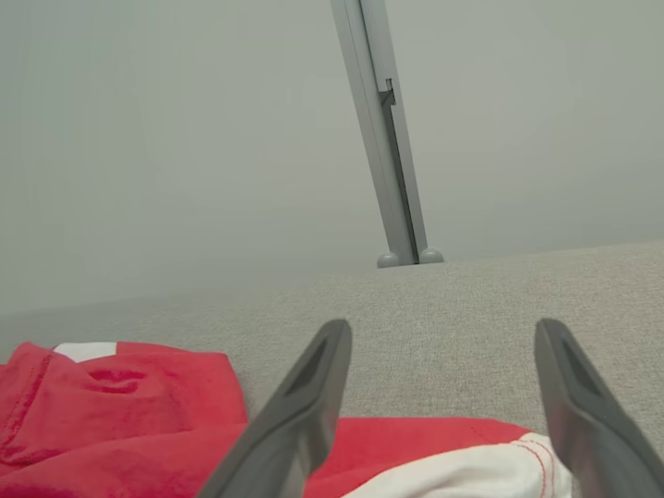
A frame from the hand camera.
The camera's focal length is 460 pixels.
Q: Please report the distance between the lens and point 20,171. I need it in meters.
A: 0.875 meters.
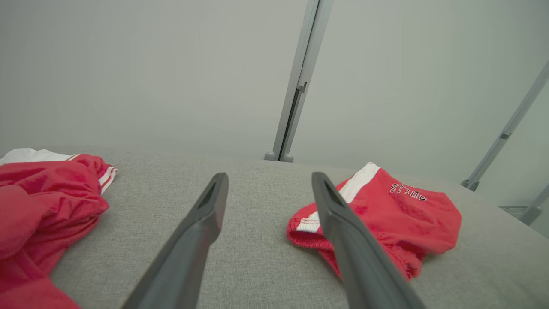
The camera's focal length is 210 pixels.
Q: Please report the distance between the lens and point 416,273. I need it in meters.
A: 0.206 meters.
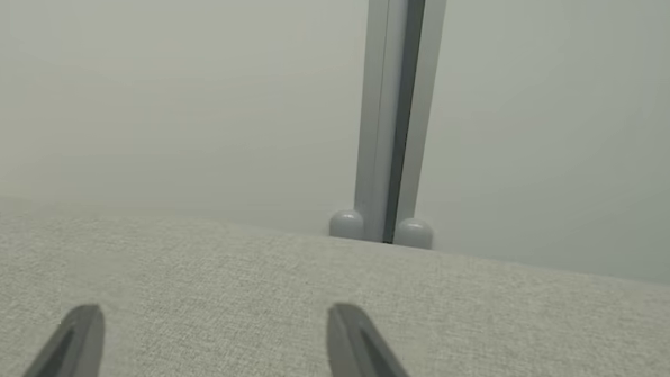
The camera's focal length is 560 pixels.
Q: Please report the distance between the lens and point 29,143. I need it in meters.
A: 0.702 meters.
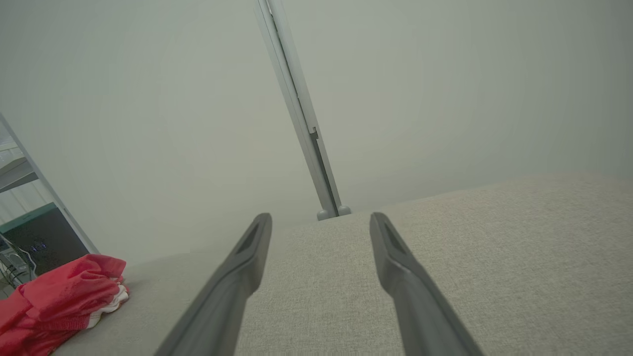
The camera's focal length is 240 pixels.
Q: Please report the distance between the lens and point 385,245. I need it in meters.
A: 0.086 meters.
